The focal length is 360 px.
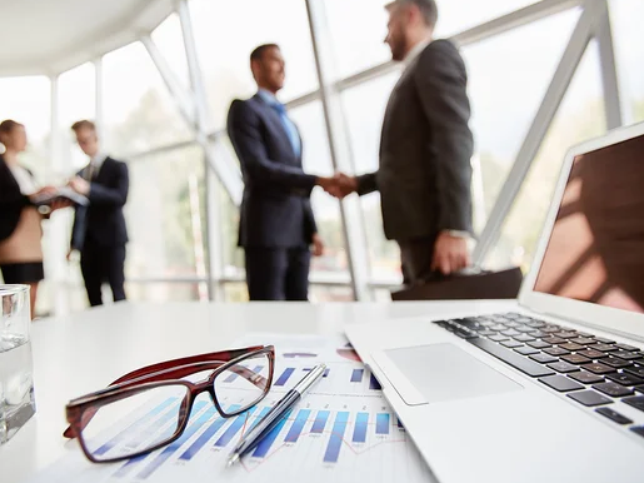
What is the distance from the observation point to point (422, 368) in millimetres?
414

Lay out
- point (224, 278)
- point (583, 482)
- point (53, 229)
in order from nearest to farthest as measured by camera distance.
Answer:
point (583, 482), point (224, 278), point (53, 229)

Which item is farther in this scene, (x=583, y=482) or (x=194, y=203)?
(x=194, y=203)

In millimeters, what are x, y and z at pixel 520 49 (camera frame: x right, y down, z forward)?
(1025, -994, 1928)

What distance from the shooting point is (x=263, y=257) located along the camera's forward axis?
68.2 inches

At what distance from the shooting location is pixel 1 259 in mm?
2168

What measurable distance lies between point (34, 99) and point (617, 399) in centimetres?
531

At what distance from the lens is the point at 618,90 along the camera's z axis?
5.08ft

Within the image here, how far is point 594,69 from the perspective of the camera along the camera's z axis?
164 centimetres

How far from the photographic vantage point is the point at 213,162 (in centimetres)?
368

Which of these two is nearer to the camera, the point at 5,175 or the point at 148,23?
the point at 5,175

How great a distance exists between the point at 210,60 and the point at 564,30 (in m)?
2.97

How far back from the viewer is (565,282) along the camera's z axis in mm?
606

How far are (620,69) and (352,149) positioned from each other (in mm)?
1644

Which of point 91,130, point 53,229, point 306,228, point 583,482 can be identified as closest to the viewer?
point 583,482

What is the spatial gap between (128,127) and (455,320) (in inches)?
185

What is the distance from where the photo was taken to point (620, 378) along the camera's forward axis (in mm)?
335

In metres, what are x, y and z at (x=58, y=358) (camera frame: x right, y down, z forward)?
(-0.42, 0.19, 0.56)

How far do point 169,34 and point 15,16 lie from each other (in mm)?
1412

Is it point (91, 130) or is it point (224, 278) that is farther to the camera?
point (224, 278)

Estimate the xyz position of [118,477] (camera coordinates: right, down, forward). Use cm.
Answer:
(-14, 17, 25)

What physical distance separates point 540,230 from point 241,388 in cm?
61

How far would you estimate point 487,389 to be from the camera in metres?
0.34
